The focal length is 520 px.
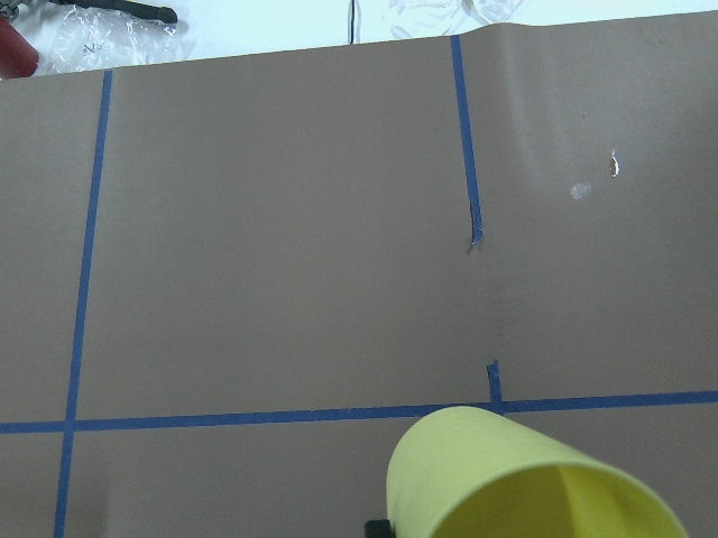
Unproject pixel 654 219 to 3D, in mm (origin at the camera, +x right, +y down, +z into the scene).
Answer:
(282, -51, 497)

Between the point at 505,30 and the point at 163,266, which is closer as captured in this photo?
the point at 163,266

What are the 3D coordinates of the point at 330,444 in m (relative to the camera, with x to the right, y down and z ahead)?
(-0.026, 0.155, 0.469)

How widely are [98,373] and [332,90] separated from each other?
1.240ft

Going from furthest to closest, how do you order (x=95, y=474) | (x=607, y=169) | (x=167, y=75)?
1. (x=167, y=75)
2. (x=607, y=169)
3. (x=95, y=474)

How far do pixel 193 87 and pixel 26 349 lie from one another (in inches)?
12.87

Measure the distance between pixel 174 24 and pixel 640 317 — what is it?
2.249 ft

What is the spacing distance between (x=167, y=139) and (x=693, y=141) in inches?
21.43

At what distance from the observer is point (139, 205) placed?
21.75 inches

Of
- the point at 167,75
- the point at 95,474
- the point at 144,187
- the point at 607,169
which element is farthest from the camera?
the point at 167,75

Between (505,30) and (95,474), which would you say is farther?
(505,30)

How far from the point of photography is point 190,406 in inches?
19.28

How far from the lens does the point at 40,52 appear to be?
2.391ft

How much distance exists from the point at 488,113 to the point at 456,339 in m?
0.240

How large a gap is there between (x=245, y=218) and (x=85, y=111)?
23.7 centimetres

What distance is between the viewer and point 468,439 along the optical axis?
7.48 inches

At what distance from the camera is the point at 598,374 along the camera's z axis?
0.464 metres

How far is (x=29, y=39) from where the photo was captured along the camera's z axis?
0.737 metres

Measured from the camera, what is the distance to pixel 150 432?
1.597ft

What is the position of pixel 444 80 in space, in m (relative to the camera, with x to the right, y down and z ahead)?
(0.091, -0.206, 0.560)

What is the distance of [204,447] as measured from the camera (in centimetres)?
47.8

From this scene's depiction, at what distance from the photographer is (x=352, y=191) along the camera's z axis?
0.534 metres

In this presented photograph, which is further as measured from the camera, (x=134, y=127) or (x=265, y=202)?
(x=134, y=127)
